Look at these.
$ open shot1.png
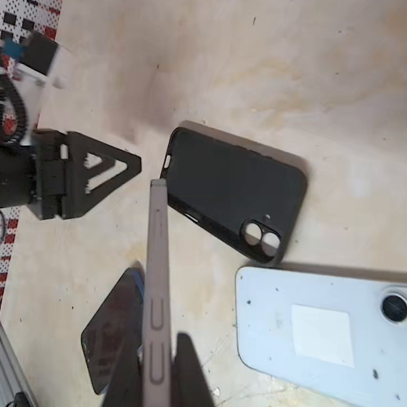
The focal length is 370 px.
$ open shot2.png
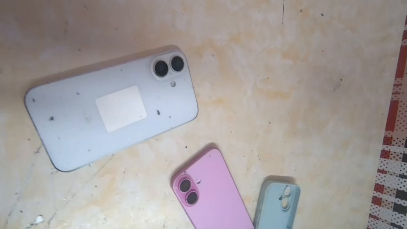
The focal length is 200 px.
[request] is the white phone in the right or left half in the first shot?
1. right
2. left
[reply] 1
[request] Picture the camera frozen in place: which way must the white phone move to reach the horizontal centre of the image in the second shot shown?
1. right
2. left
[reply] 1
